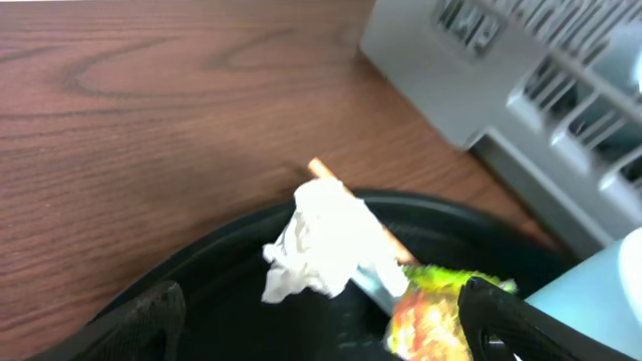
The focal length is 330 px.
### Locate a chopstick and estimate the distance from the camera (mm).
<323, 171>, 191 mm

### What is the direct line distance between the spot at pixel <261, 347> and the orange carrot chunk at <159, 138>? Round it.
Not in the image

